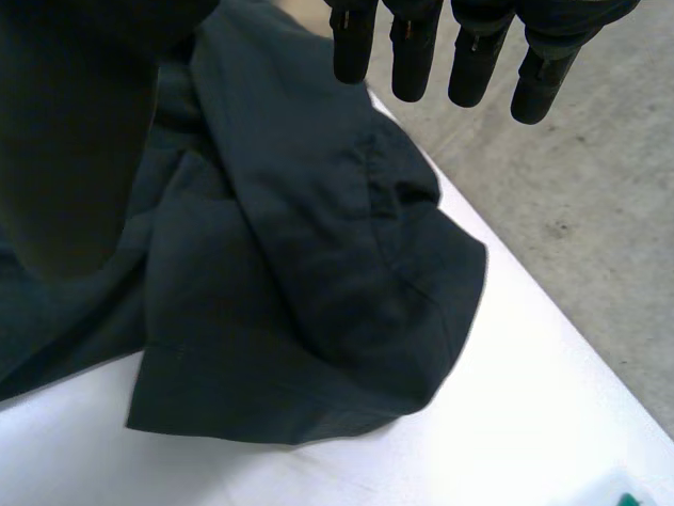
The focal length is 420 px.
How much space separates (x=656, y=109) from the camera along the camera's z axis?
1.634 feet

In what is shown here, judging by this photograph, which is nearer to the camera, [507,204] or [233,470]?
[233,470]

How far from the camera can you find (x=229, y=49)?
0.951ft

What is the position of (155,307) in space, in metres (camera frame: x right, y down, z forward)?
(-0.084, 0.025, 0.193)

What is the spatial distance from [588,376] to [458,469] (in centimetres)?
31.8

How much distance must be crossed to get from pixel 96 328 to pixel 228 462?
0.286 ft

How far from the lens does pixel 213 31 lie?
0.295 metres

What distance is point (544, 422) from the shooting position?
379 millimetres

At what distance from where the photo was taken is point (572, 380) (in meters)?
0.471

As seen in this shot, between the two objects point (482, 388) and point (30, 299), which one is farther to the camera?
point (482, 388)

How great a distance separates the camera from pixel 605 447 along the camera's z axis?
0.417 metres

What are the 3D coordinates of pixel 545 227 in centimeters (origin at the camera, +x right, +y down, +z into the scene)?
(29.6, -3.6, 59.7)

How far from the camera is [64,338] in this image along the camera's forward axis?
0.179 metres

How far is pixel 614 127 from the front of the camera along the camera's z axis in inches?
20.70

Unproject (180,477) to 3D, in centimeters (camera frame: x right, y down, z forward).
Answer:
(-6.7, 9.7, 18.0)

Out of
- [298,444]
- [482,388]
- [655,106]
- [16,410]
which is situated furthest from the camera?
[655,106]

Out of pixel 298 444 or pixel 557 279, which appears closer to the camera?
pixel 298 444

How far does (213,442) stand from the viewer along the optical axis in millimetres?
198

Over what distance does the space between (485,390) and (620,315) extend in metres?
0.324

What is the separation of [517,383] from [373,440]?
204 millimetres

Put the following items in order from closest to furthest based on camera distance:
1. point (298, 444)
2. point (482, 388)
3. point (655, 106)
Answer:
point (298, 444) < point (482, 388) < point (655, 106)

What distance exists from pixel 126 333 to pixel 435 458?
20.4 cm

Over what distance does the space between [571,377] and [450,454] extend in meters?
0.268
